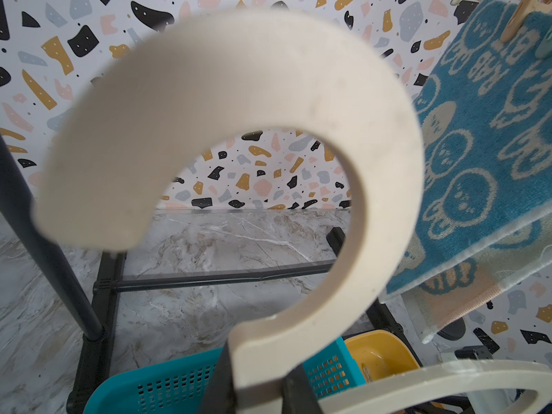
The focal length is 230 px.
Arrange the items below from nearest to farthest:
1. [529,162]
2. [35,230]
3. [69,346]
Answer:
[35,230] < [529,162] < [69,346]

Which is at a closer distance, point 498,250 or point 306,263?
point 498,250

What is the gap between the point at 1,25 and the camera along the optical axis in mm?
280

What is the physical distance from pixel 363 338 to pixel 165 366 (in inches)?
13.76

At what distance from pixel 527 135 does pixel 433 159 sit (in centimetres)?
8.1

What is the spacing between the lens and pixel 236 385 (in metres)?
0.064

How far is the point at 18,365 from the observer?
0.295m

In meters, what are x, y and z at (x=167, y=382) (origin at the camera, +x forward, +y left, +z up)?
(0.282, 0.141, -0.213)

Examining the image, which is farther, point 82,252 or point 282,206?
point 282,206

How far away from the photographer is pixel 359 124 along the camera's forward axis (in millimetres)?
46

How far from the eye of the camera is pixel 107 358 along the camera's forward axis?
32.5 cm

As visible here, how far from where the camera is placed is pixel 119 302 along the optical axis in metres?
0.395

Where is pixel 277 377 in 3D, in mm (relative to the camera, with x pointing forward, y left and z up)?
(67, 0, -47)

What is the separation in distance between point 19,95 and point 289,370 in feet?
1.698

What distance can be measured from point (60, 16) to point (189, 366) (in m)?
0.472

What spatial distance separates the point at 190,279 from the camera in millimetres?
462

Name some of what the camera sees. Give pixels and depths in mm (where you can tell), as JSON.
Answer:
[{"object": "rabbit towel", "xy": [502, 144], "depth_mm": 221}, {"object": "cream hanger", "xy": [250, 89]}]

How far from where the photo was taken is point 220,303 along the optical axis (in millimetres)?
460
